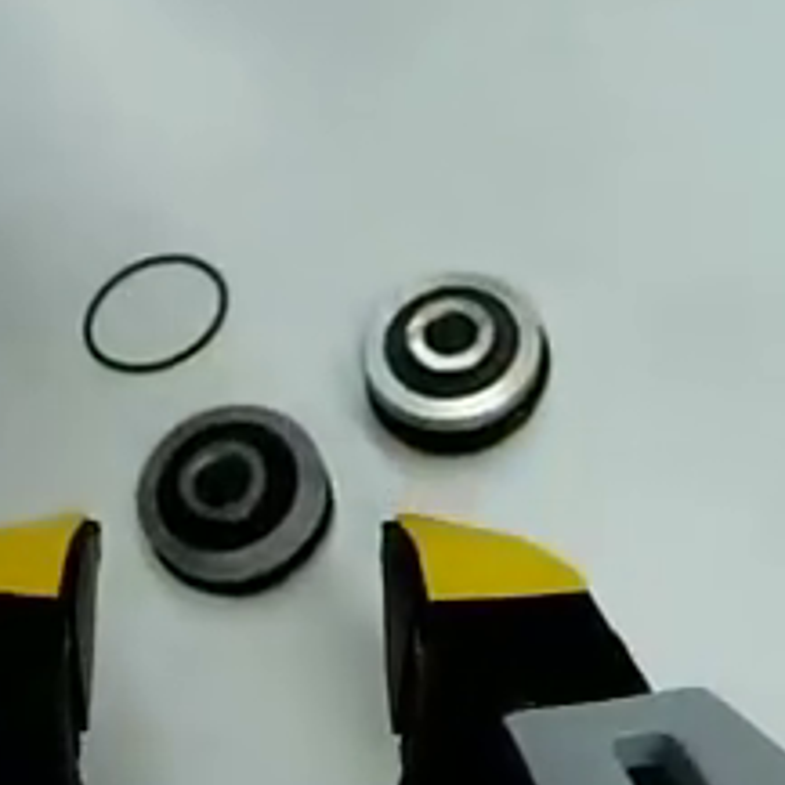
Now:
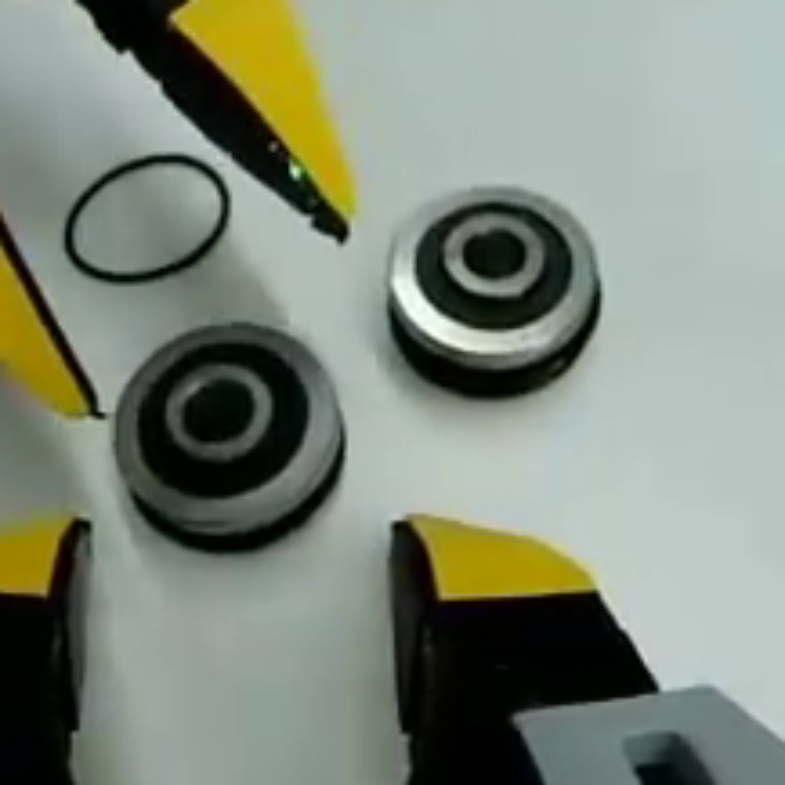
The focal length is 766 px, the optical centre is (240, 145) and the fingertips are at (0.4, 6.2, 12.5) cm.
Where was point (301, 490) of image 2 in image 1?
[295, 540]
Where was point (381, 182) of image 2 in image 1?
[355, 265]
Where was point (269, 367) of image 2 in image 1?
[265, 441]
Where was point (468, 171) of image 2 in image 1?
[434, 254]
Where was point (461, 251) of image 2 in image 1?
[422, 333]
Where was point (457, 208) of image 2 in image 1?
[419, 293]
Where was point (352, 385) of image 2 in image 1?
[337, 450]
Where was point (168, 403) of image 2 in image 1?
[181, 475]
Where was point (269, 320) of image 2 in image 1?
[263, 400]
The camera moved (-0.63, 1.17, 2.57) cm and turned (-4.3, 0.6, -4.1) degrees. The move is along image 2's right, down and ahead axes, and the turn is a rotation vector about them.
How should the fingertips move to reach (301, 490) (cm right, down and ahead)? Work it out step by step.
Same point in image 1: (295, 540)
Lens distortion: large, but it mostly cancels out here
Without the rotation = (295, 540) rotated by (4.3, -0.6, 4.1) degrees = (260, 472)
Shift in x = 260 − 301 = -41 px
Pixels from centre = 260 − 240 = 20 px
Depth = (focal length × move right − pixels from centre × move ahead) / shift = (766 × (-0.63) − 20 × 2.57) / (-41) = (-482.58 − 51.4) / (-41) = -533.98 / (-41) = 13.0 cm
Right of the camera ≈ 1.1 cm
Down from the camera ≈ 6.3 cm
Offset = (right, down, depth) − fingertips = (1.1, 6.3, 13.0) − (0.4, 6.2, 12.5) = (0.7, 0.1, 0.5) cm
If I closed now, would that point be between the fingertips? yes
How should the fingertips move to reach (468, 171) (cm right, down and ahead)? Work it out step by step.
Same point in image 1: (434, 254)
Lens distortion: small
Without the rotation = (434, 254) rotated by (4.3, -0.6, 4.1) degrees = (418, 209)
Shift in x = 418 − 468 = -50 px
Pixels from centre = 418 − 240 = 178 px
Depth = (focal length × move right − pixels from centre × move ahead) / shift = (766 × (-0.63) − 178 × 2.57) / (-50) = (-482.58 − 457.46) / (-50) = -940.04 / (-50) = 18.8 cm
Right of the camera ≈ 5.8 cm
Down from the camera ≈ 0.7 cm
Offset = (right, down, depth) − fingertips = (5.8, 0.7, 18.8) − (0.4, 6.2, 12.5) = (5.4, -5.5, 6.3) cm
If I closed now, would that point be between the fingertips? no
